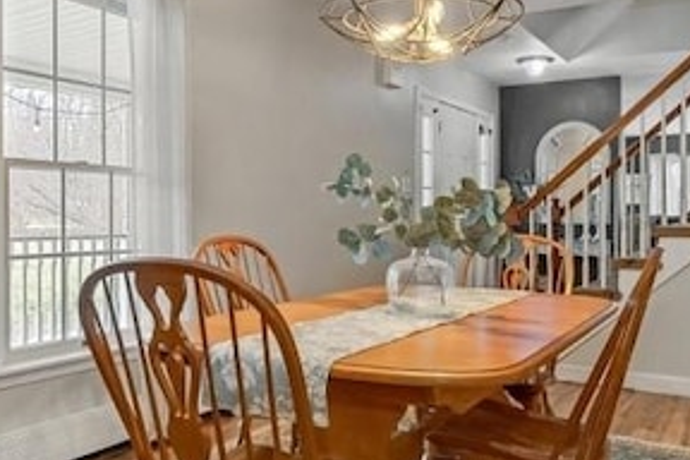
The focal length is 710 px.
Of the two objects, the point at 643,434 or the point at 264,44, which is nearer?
the point at 643,434

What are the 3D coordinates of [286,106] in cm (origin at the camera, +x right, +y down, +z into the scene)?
(-35, -74, 429)

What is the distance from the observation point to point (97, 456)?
319 centimetres

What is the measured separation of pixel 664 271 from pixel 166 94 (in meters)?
3.08

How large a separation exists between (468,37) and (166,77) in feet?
5.14

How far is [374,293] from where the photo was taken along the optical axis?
272 cm

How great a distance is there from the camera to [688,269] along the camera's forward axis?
4244mm

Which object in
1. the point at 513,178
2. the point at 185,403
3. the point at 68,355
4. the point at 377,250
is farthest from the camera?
the point at 513,178

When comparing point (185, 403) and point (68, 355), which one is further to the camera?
point (68, 355)

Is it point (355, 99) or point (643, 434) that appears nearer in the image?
point (643, 434)

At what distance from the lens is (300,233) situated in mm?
4387

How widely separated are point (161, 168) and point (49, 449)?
1.27 meters

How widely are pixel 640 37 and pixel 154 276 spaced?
567 cm

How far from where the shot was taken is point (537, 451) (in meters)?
1.80

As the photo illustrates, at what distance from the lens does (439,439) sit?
1.93 metres

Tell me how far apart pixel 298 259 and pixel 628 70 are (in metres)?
4.36

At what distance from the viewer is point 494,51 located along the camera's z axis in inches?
243

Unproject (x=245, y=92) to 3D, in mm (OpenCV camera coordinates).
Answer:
(-550, -766, 3961)

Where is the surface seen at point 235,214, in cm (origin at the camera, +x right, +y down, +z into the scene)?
(-59, -9, 387)

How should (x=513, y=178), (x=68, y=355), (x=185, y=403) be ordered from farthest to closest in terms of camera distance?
(x=513, y=178) → (x=68, y=355) → (x=185, y=403)

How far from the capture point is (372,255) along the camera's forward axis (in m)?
2.06

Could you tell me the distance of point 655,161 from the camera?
18.2 ft

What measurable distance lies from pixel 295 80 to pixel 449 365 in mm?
3179
